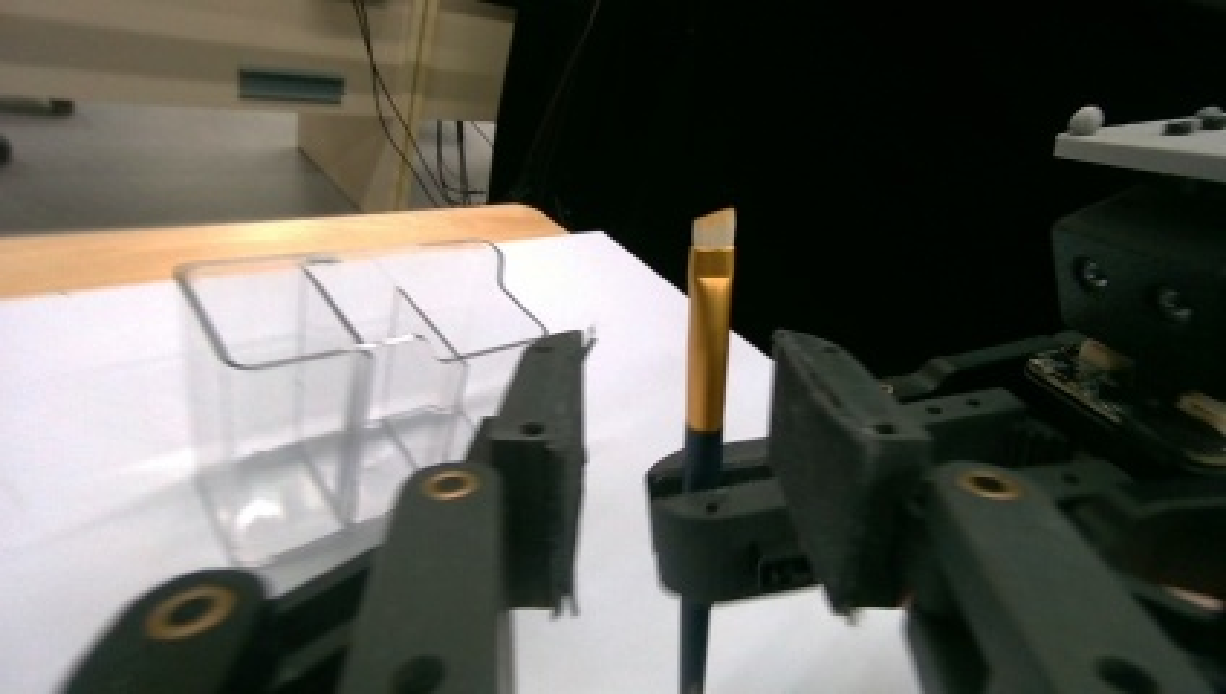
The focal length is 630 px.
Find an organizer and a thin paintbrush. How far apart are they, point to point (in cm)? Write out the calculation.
Organizer: pixel (354, 348), depth ≈ 20.7 cm
Thin paintbrush: pixel (709, 440), depth ≈ 12.0 cm
Offset across the image ≈ 10.6 cm
Depth offset = 20.7 - 12.0 = 8.7 cm
Distance = sqrt(offset across the image^2 + depth offset^2) = sqrt(10.6^2 + 8.7^2) = 13.7 cm
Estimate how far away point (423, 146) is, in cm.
161.1
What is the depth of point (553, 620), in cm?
26.1
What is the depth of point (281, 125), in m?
2.020
